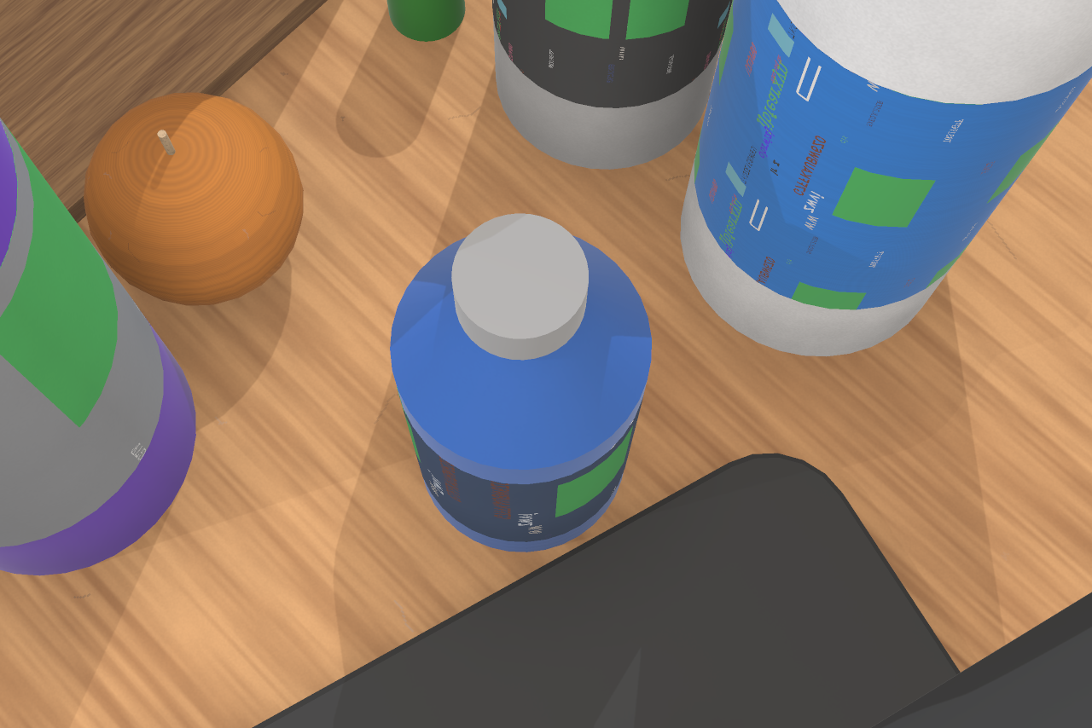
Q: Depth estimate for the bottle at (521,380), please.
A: 0.299 metres
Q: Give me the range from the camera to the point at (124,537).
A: 0.394 metres
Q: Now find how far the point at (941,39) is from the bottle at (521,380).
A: 0.115 metres
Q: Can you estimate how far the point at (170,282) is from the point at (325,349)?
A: 0.057 metres
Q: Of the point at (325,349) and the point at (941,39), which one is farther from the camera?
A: the point at (325,349)
